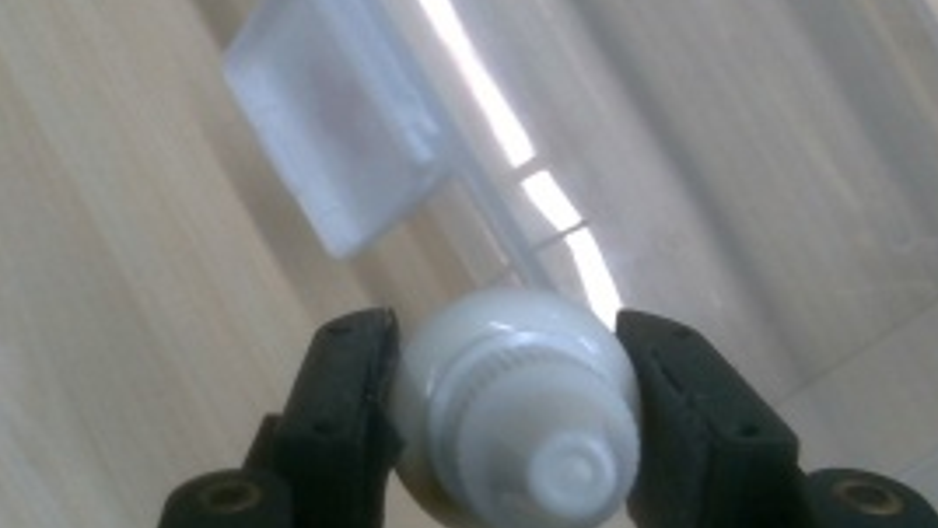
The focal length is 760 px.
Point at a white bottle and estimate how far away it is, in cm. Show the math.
Location: (516, 379)
Endpoints: (397, 424), (635, 409)
Size in pixels = √((635 − 397)² + (424 − 409)²) = 238 px
Real size ≈ 2.7 cm
Depth = focal length × real size ÷ size in pixels = 760 × 2.7 ÷ 238 = 8.6 cm
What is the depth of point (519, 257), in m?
0.185
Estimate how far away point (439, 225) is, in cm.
27.6
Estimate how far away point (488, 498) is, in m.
0.077
